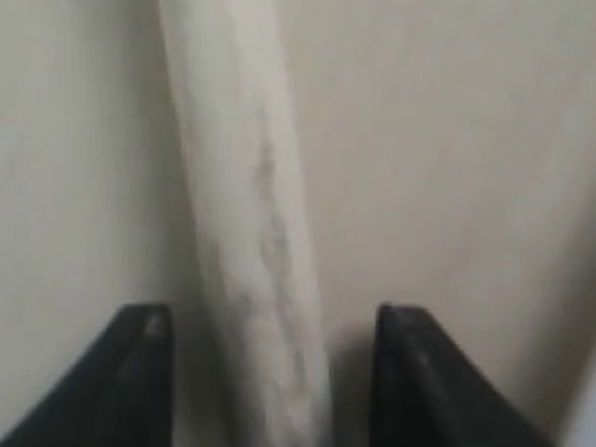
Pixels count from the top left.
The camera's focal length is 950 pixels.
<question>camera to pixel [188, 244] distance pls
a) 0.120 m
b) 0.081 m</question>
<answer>a)</answer>
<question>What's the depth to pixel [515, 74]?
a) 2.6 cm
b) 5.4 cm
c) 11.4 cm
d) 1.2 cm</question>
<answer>c)</answer>
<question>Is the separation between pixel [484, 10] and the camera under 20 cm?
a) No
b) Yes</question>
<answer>b)</answer>
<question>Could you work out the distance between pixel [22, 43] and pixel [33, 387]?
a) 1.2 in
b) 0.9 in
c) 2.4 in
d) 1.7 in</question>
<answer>d)</answer>
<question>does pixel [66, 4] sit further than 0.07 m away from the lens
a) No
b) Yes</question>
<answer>b)</answer>
